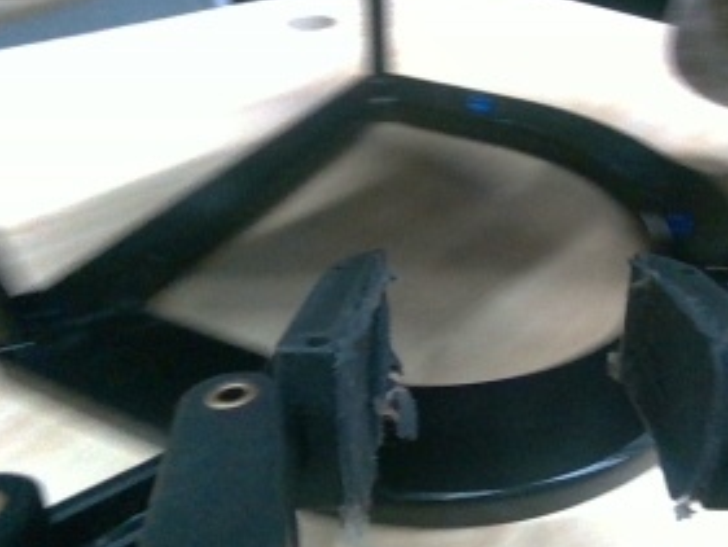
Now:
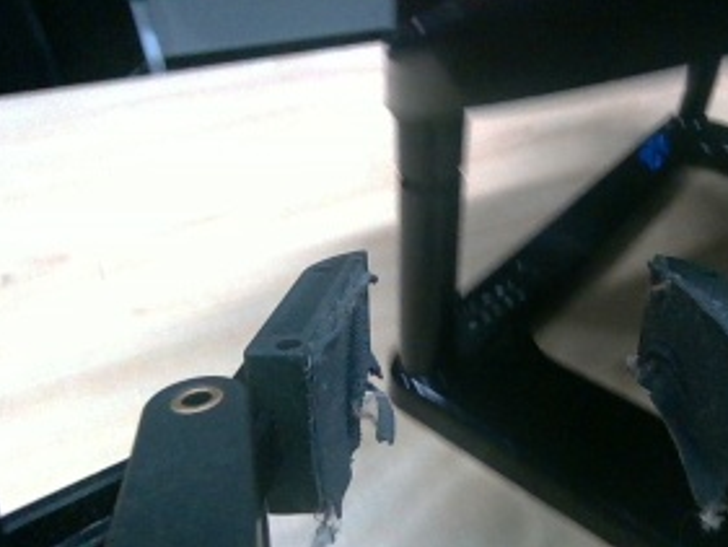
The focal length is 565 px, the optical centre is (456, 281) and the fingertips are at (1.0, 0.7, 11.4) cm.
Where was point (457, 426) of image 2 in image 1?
[53, 383]
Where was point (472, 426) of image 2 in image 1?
[70, 382]
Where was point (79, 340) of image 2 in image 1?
out of view
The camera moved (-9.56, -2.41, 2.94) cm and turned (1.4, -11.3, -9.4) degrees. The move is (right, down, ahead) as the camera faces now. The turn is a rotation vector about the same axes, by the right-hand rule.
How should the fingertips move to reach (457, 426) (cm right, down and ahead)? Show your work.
In image 1: (53, 383)
Lens distortion: small
Without the rotation = (53, 383) rotated by (-1.4, 11.3, 9.4) degrees = (190, 334)
Shift in x = 190 − 457 = -267 px
Pixels from centre = 190 − 456 = -266 px
Depth = (focal length × move right − pixels from centre × move ahead) / shift = (565 × (-9.56) − (-266) × 2.94) / (-267) = (-5401.4 − (-782.04)) / (-267) = -4619.36 / (-267) = 17.3 cm
Right of the camera = (x − centre x) × depth / focal length = (457 − 456) × 17.3 / 565 = 0.0 cm
Down from the camera = (y − centre y) × depth / focal length = (426 − 281) × 17.3 / 565 = 4.4 cm
From the fingertips = (right, down, depth) − fingertips = (0.0, 4.4, 17.3) − (1.0, 0.7, 11.4) = (-1.0, 3.7, 5.9) cm
Between the fingers? no
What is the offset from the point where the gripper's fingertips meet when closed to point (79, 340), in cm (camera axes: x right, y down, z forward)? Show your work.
In image 1: out of view, so can't triangulate
Depth by eye ≈ 19.2 cm
Right of the camera ≈ -13.0 cm
Down from the camera ≈ 2.1 cm
From the fingertips = (right, down, depth) − fingertips = (-13.0, 2.1, 19.2) − (1.0, 0.7, 11.4) = (-14.0, 1.4, 7.8) cm
Between the fingers? no
